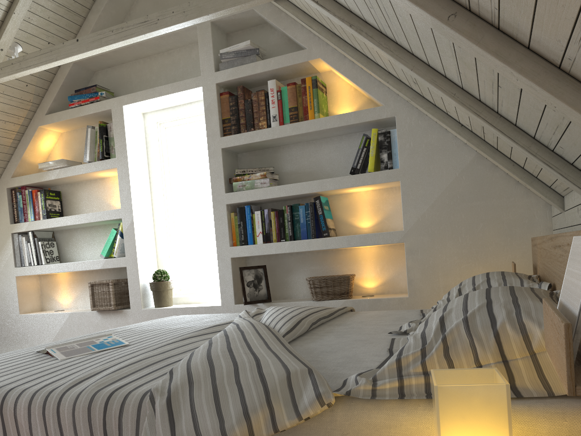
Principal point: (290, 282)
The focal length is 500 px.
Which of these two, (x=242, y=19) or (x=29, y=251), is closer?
(x=242, y=19)

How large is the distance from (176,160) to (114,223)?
63 centimetres

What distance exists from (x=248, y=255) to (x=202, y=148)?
0.97 metres

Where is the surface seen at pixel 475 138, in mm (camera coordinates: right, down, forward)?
(738, -578, 1994)

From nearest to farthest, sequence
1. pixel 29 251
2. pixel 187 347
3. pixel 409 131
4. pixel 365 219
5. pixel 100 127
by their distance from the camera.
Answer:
pixel 187 347 → pixel 409 131 → pixel 365 219 → pixel 100 127 → pixel 29 251

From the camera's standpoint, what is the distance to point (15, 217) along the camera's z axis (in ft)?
12.1

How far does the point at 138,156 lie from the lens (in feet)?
11.0

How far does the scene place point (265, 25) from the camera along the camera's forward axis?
3.03 metres

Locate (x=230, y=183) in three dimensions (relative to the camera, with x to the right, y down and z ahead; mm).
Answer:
(-364, -600, 3003)

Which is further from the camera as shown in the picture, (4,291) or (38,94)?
(4,291)

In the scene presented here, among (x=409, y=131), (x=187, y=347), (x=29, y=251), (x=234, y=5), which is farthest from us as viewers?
(x=29, y=251)

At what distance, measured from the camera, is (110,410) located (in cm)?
101

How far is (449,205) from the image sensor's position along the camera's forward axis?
2.51m

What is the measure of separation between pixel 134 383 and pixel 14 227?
315cm

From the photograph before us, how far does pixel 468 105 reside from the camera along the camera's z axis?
4.72 ft

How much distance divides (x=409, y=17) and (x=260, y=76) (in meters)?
1.89

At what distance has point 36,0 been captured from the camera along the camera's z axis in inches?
117

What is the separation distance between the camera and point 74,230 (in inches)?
147

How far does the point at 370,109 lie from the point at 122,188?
1.68 metres

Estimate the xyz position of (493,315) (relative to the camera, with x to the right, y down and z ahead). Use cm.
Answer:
(36, 6, 89)

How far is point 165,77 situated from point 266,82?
776 mm

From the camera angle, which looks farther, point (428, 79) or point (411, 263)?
point (411, 263)

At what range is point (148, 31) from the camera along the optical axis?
2.48m
